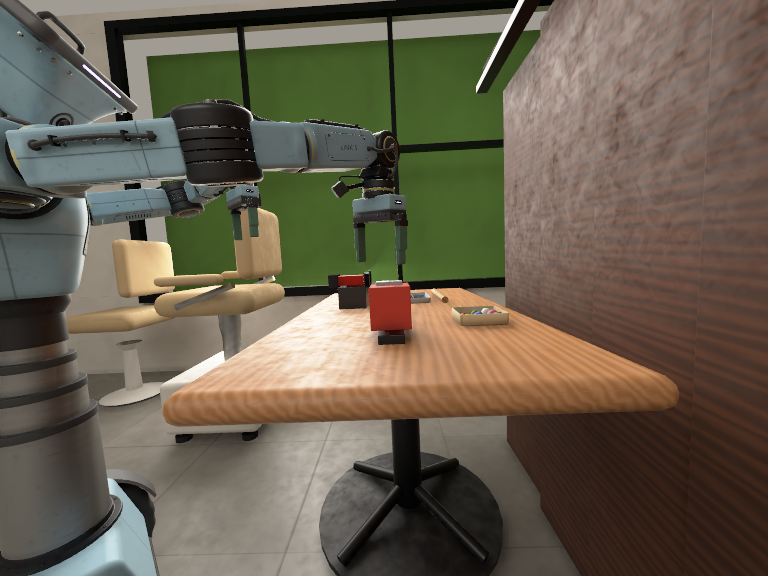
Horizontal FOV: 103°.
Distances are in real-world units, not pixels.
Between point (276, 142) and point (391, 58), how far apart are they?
261.9cm

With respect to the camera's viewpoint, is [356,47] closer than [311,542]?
No

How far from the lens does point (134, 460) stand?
58.72 inches

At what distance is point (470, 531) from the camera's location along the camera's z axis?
3.244 feet

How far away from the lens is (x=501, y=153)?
285.4cm

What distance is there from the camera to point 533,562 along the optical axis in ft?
2.987

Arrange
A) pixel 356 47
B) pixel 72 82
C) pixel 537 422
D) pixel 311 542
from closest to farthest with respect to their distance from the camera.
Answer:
1. pixel 72 82
2. pixel 311 542
3. pixel 537 422
4. pixel 356 47

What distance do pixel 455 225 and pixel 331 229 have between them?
46.71 inches

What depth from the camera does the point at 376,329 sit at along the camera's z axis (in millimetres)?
670

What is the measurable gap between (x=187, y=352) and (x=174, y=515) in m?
1.890

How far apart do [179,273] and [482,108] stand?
3.292 meters

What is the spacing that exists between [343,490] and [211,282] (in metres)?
1.090

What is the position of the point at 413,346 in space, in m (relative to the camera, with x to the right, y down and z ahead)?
(0.059, 0.116, 0.610)

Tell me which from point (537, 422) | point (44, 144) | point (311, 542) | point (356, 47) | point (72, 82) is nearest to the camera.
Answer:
point (44, 144)

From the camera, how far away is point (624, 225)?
0.620 m

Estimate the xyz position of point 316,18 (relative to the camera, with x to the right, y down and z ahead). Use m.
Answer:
(-0.537, -2.144, 2.446)

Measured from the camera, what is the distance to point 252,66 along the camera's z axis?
283.0 centimetres

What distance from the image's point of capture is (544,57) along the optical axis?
0.934 m

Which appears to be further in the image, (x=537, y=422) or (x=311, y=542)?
(x=537, y=422)

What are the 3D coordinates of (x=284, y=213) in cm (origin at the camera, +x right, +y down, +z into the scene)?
(-95.6, -71.5, 295.3)

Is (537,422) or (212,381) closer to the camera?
(212,381)

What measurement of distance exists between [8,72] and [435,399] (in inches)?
35.26

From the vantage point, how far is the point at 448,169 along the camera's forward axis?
2879 mm
